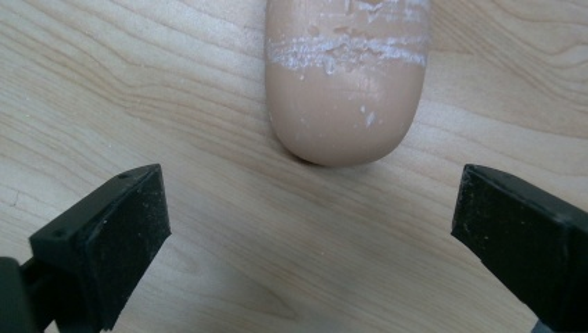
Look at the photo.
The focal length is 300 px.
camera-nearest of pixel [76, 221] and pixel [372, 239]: Pixel [76, 221]
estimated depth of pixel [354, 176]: 127 millimetres
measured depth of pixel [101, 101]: 121 millimetres
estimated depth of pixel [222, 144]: 124 millimetres
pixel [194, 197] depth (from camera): 126 millimetres
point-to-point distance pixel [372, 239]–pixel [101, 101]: 126 millimetres
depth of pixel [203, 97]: 122 millimetres
